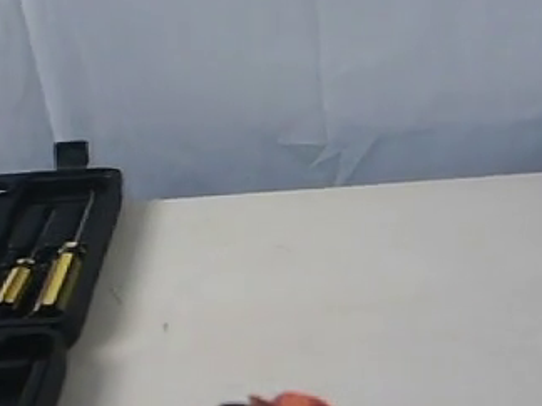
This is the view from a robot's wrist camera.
real distance the point at (467, 248) to the point at (283, 314): 15.3 centimeters
depth order the point at (208, 60) vs the point at (283, 314) - farther: the point at (208, 60)
sensor-to-point at (154, 263) distance: 61.4 centimeters
range the point at (208, 60) to the point at (337, 293): 25.7 centimeters
the point at (327, 405)–the point at (154, 263) distance: 20.2 centimeters
camera-to-point at (183, 208) distance: 68.6 centimeters
